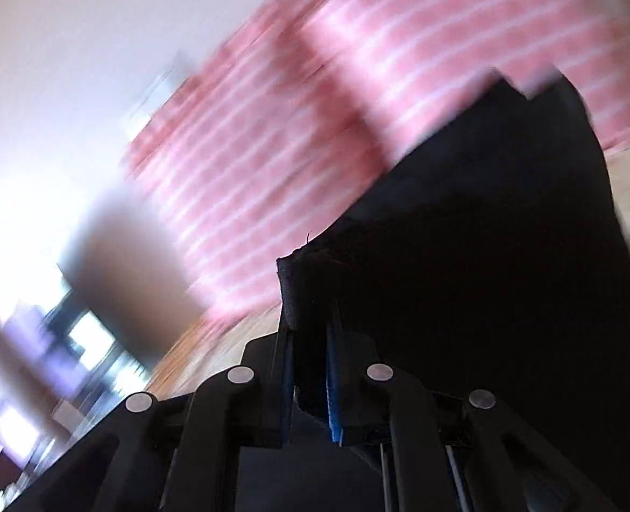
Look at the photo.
Camera-to-surface at <78, 128> range in inches?
Answer:
26.7 inches
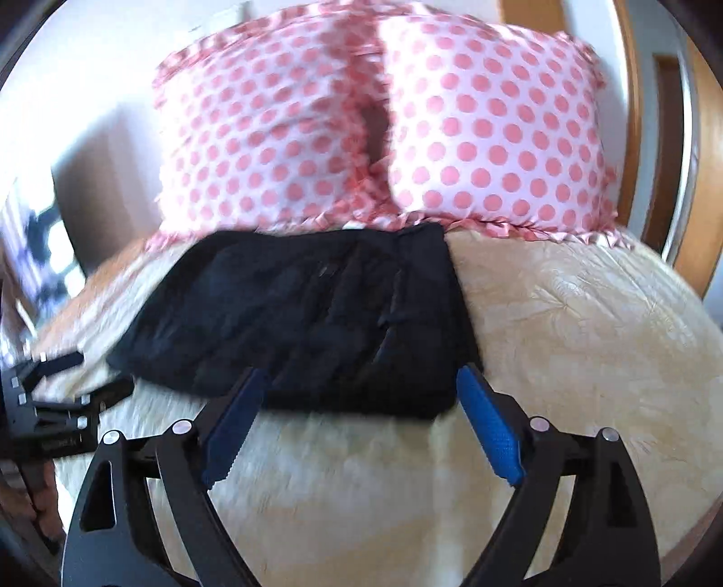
Camera-to-surface at <450, 107> range in inches?
Answer:
12.8 inches
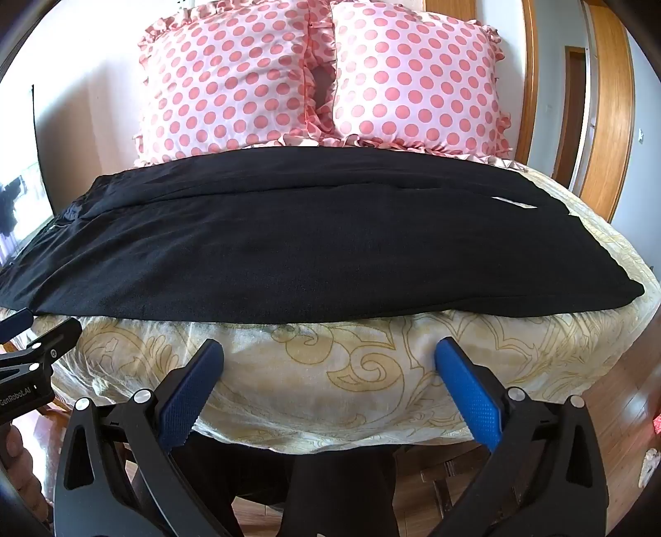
Camera-to-surface at <273, 371> range in inches?
Answer:
4.1 inches
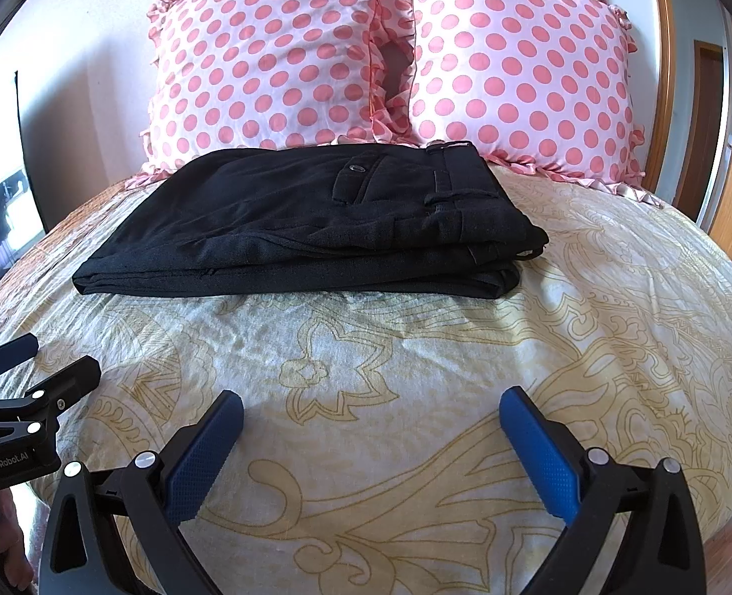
Camera-to-surface at <339, 523> range in inches?
Answer:
3.2 inches
